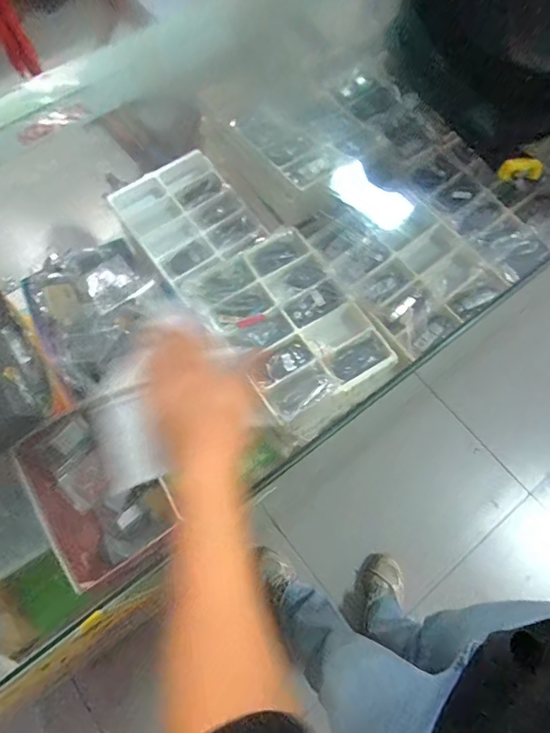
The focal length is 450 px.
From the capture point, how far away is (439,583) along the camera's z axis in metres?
1.39

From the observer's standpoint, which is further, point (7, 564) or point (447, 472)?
point (447, 472)

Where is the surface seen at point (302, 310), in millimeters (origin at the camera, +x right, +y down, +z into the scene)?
(35, -73, 590)

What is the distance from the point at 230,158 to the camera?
68.2 centimetres

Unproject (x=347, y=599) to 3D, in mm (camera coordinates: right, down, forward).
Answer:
(175, 558, 1082)

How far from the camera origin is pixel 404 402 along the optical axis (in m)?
1.34

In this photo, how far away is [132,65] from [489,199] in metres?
1.33

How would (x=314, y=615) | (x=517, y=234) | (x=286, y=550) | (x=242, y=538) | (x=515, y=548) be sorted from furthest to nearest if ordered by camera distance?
(x=515, y=548) → (x=286, y=550) → (x=314, y=615) → (x=517, y=234) → (x=242, y=538)

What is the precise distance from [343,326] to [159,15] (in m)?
1.27

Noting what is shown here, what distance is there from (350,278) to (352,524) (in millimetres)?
1148

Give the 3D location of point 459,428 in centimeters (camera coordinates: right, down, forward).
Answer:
(53.5, 18.1, 131.2)

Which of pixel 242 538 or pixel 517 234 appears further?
pixel 517 234

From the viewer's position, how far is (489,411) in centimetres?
127.5

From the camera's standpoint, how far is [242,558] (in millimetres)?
307

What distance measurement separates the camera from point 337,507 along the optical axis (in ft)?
5.03

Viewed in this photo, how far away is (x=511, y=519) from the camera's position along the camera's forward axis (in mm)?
1332

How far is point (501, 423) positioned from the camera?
1.28 m

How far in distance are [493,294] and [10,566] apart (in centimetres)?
70.7

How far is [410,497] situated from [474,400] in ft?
1.33

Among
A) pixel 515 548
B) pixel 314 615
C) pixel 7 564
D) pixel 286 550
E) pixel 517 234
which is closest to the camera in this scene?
pixel 7 564

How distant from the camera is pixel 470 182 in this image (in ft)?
2.12

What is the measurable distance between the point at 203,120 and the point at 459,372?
91.3 centimetres

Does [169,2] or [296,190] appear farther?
[169,2]
